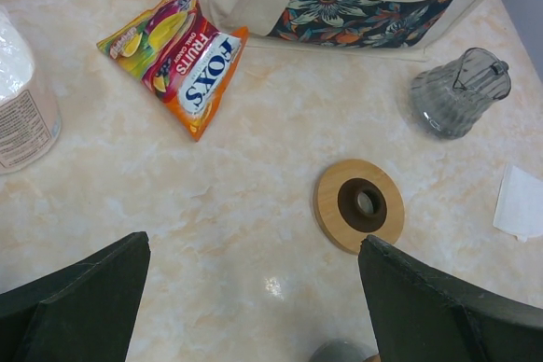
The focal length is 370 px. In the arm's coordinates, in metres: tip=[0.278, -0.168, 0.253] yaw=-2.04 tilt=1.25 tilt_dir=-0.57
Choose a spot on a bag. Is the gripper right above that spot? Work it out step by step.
Bag: pixel (382, 14)
Where the gripper would land: (182, 298)
Offset right in the image ≈ 0.181 m
Offset up in the image ≈ 0.297 m
Image right, in the arm's axes = (cos(yaw), sin(yaw)) = (cos(-2.04), sin(-2.04)) = (-0.452, -0.892)
Image up, in the arm's axes = (-sin(yaw), cos(yaw)) = (0.892, -0.452)
Move = offset right * image right + offset up * image up = 0.181 * (-0.452, -0.892) + 0.297 * (0.892, -0.452) = (0.183, -0.296) m
New position = tip + move = (0.278, -0.168) + (0.183, -0.296) = (0.461, -0.464) m
Distance to move = sqrt(0.183^2 + (-0.296)^2) = 0.348 m
Lined up (within 0.02 m)? 0.348 >= 0.02, so no
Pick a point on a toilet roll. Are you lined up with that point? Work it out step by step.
Toilet roll: pixel (3, 118)
Where the gripper would land: (182, 298)
Offset right in the image ≈ -0.156 m
Offset up in the image ≈ 0.117 m
Image right, in the arm's axes = (cos(yaw), sin(yaw)) = (cos(-2.04), sin(-2.04)) = (-0.452, -0.892)
Image up, in the arm's axes = (-sin(yaw), cos(yaw)) = (0.892, -0.452)
Move = offset right * image right + offset up * image up = -0.156 * (-0.452, -0.892) + 0.117 * (0.892, -0.452) = (0.175, 0.086) m
New position = tip + move = (0.278, -0.168) + (0.175, 0.086) = (0.453, -0.082) m
Distance to move = sqrt(0.175^2 + 0.086^2) = 0.195 m
Lined up (within 0.02 m)? 0.195 >= 0.02, so no
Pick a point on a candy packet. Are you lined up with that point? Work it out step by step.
Candy packet: pixel (168, 48)
Where the gripper would land: (182, 298)
Offset right in the image ≈ -0.041 m
Offset up in the image ≈ 0.247 m
Image right, in the arm's axes = (cos(yaw), sin(yaw)) = (cos(-2.04), sin(-2.04)) = (-0.452, -0.892)
Image up, in the arm's axes = (-sin(yaw), cos(yaw)) = (0.892, -0.452)
Move = offset right * image right + offset up * image up = -0.041 * (-0.452, -0.892) + 0.247 * (0.892, -0.452) = (0.239, -0.075) m
New position = tip + move = (0.278, -0.168) + (0.239, -0.075) = (0.517, -0.243) m
Distance to move = sqrt(0.239^2 + (-0.075)^2) = 0.250 m
Lined up (within 0.02 m)? 0.250 >= 0.02, so no
